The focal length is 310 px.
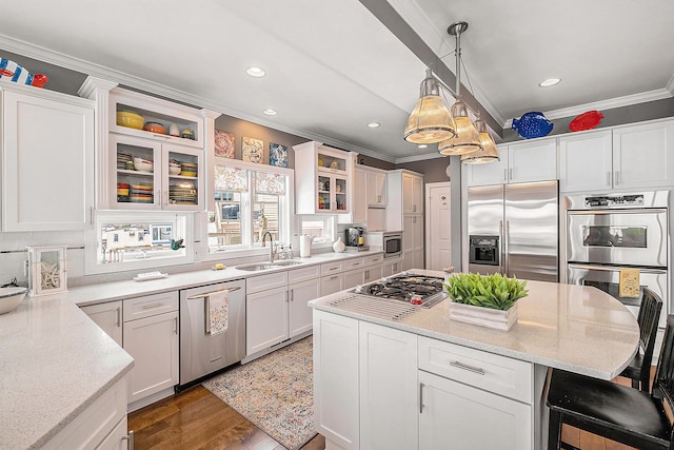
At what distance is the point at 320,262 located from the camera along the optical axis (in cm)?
378

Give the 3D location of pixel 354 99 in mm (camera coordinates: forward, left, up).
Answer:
(3238, -180, 1301)

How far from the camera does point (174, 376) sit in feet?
8.07

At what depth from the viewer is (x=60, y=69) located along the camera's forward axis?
93.1 inches

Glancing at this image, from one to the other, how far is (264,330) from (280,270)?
62 cm

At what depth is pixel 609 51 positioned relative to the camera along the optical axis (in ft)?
7.81

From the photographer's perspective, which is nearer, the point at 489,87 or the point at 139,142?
the point at 139,142

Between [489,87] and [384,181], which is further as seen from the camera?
[384,181]

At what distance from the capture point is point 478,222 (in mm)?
3814

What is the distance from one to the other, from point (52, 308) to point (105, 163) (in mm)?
1059

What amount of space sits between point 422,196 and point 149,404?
16.8ft

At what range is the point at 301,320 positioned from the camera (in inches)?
141

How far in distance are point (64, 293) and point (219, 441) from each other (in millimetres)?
1480

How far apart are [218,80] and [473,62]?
2161 millimetres

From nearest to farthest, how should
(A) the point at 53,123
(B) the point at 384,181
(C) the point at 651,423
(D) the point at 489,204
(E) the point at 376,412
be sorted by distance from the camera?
(C) the point at 651,423 → (E) the point at 376,412 → (A) the point at 53,123 → (D) the point at 489,204 → (B) the point at 384,181

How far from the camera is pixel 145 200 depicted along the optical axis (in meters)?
2.58

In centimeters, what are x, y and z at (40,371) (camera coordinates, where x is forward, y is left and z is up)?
(107, 102, -50)

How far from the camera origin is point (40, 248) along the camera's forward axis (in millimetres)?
2121

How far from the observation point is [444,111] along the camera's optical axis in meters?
1.53

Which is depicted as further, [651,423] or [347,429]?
[347,429]

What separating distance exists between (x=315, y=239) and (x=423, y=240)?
247 cm

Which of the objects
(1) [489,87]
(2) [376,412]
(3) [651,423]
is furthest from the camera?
(1) [489,87]

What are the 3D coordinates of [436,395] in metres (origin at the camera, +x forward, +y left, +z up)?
(1.41, -0.45, -0.77)
